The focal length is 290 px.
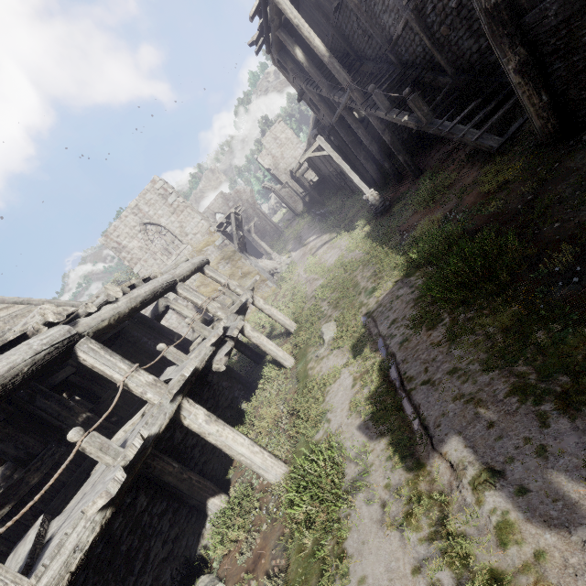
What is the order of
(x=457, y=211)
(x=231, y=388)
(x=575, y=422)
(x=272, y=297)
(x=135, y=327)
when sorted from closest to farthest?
(x=575, y=422) → (x=457, y=211) → (x=135, y=327) → (x=231, y=388) → (x=272, y=297)

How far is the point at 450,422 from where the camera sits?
146 inches

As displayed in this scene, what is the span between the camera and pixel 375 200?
47.3ft

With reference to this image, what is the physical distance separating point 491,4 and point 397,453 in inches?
325

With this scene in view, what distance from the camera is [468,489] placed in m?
3.02

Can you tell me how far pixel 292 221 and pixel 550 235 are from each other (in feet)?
133

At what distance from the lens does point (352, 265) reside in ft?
38.7

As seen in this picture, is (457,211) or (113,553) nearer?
(113,553)

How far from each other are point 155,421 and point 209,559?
3.43m

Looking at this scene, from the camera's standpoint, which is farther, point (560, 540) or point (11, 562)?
point (11, 562)

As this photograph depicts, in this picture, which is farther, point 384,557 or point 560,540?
point 384,557

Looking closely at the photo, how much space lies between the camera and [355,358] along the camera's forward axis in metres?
6.66

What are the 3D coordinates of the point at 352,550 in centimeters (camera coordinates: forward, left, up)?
(343, -69, -302)

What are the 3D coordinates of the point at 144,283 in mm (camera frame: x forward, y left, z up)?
(8391, 4261, 275)

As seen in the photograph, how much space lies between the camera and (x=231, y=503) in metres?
6.25

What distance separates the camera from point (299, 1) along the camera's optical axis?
49.9 feet

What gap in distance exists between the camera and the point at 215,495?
6.66 metres

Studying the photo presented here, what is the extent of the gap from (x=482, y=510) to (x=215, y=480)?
661 cm

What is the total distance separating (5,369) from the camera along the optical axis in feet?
13.7

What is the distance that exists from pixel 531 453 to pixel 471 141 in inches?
377

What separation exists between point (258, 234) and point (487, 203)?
128 feet

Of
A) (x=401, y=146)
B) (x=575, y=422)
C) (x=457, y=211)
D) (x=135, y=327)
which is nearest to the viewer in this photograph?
(x=575, y=422)

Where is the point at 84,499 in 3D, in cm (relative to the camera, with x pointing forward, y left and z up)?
(380, 270, -268)
